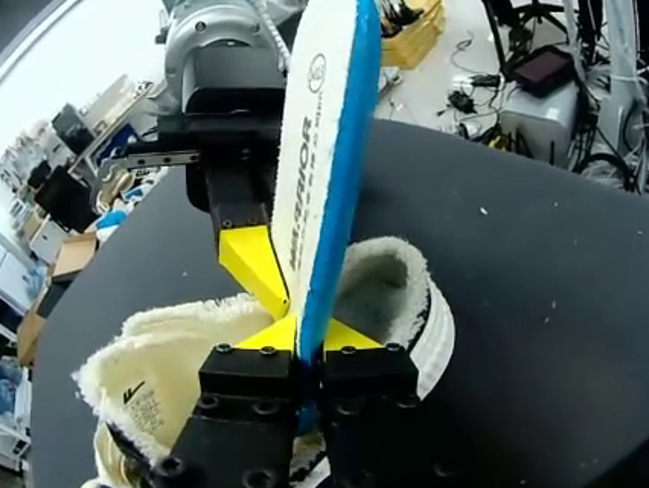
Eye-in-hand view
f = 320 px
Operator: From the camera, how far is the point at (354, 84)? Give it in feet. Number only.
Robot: 0.2
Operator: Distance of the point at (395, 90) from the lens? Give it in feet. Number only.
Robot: 5.8
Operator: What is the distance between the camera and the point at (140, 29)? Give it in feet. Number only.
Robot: 10.0
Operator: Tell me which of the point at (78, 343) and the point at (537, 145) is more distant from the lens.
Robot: point at (537, 145)
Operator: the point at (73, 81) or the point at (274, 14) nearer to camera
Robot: point at (274, 14)
